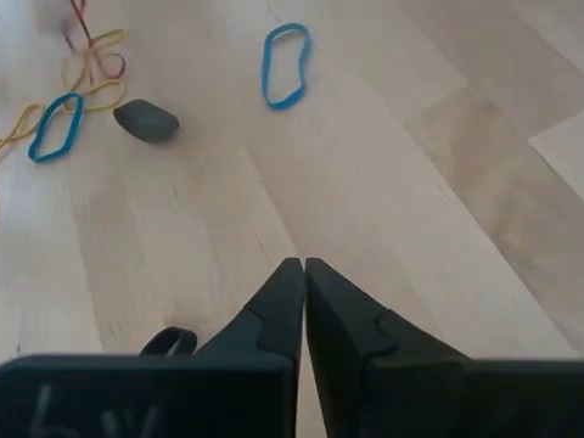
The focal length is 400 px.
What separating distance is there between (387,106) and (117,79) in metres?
0.23

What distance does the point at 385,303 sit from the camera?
0.697 ft

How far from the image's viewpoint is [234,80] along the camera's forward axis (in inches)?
11.61

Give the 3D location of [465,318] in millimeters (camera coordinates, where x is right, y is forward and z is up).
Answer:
(85, 201, -49)

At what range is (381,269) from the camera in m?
0.22

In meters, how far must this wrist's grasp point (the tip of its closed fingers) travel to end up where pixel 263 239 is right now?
0.14

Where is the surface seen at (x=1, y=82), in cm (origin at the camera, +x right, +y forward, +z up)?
(-29.4, 37.7, 13.9)

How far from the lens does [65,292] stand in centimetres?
26.7

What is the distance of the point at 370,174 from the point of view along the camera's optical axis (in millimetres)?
240

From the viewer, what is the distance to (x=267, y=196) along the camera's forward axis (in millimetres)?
253

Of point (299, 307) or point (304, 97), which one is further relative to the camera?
point (304, 97)

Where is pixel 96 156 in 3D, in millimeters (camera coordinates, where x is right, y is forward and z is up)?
(-156, 305, 50)

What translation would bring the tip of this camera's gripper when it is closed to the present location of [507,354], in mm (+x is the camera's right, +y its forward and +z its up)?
(98, 81, -45)

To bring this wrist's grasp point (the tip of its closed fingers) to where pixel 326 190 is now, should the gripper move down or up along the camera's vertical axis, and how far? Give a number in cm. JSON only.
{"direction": "up", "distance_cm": 3.6}

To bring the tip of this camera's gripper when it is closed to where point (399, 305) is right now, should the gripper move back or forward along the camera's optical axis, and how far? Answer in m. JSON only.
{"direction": "forward", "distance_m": 0.101}

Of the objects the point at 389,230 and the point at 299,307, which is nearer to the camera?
the point at 299,307

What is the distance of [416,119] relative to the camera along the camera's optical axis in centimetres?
24.5

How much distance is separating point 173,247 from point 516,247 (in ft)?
0.65

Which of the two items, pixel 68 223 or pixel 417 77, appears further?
pixel 68 223

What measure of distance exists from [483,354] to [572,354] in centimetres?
3.6

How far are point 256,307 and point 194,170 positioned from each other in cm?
21.5

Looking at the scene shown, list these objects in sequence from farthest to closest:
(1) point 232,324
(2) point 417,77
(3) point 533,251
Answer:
(2) point 417,77 → (3) point 533,251 → (1) point 232,324

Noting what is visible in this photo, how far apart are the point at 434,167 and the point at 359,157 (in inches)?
1.71

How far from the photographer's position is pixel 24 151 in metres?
0.33

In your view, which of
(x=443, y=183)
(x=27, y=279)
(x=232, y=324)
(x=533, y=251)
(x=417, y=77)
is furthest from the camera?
(x=27, y=279)

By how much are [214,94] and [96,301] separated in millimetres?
171

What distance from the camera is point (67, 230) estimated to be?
0.29 metres
